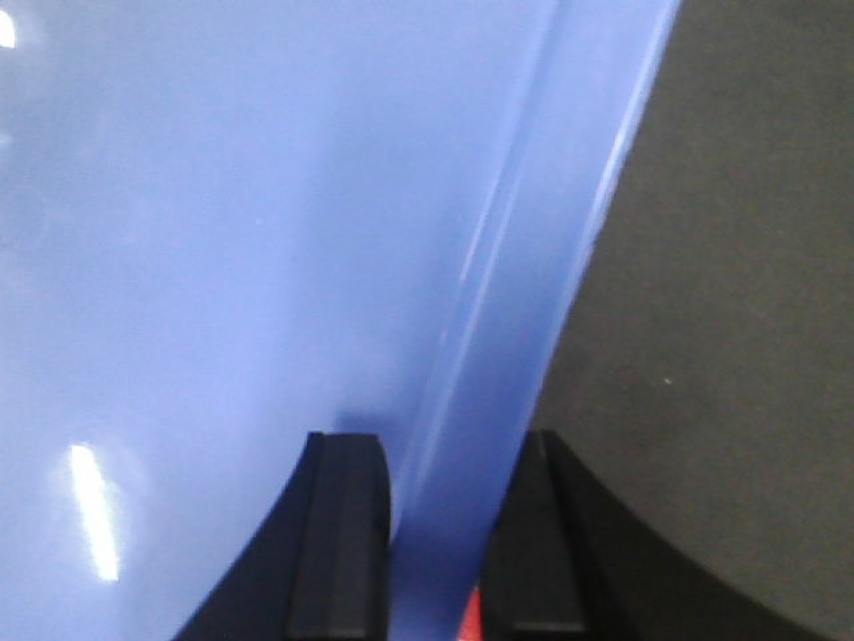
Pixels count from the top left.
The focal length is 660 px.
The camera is 15.1 in above the floor.
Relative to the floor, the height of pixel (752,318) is 0.0 in.
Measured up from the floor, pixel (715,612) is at 12.2 in.
